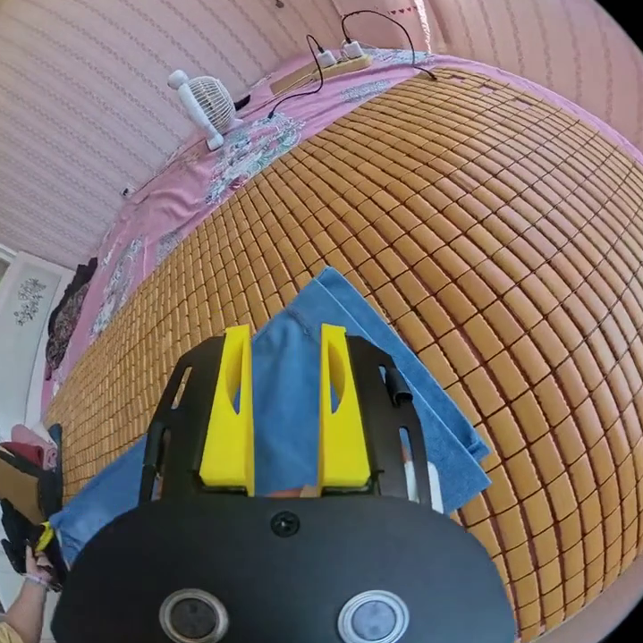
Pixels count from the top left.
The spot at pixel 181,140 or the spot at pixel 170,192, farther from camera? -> spot at pixel 181,140
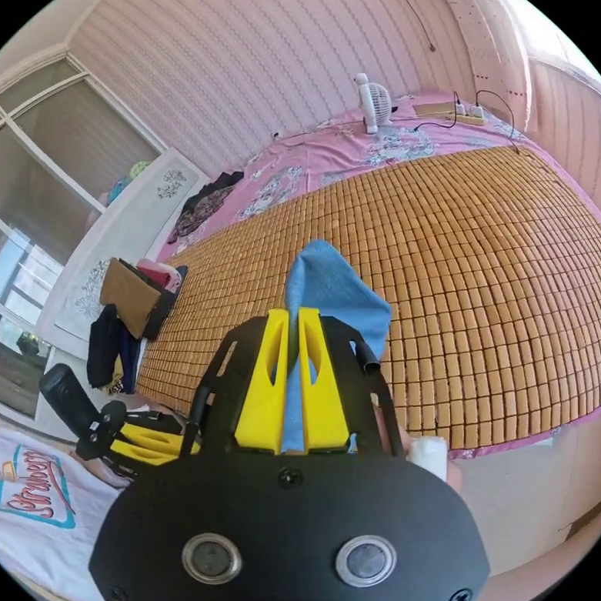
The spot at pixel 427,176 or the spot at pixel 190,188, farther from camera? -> spot at pixel 190,188
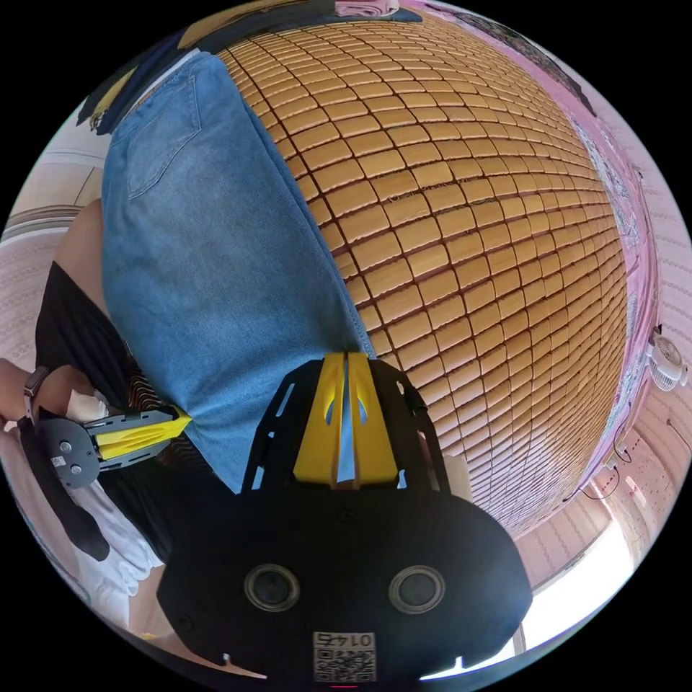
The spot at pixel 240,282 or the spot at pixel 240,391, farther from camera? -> spot at pixel 240,391
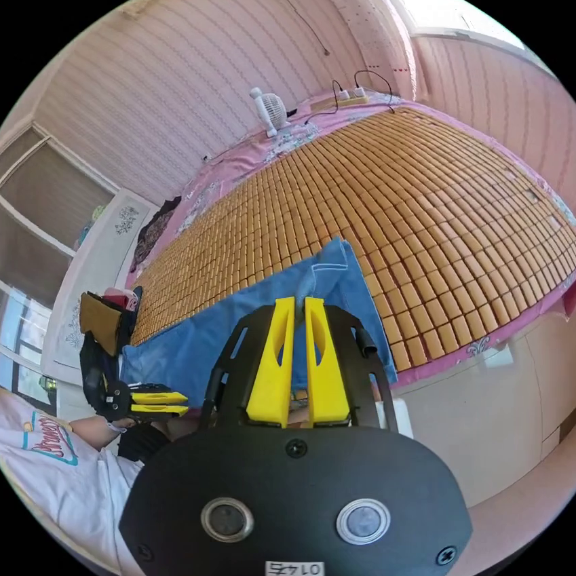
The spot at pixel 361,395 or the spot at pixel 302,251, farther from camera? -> spot at pixel 302,251
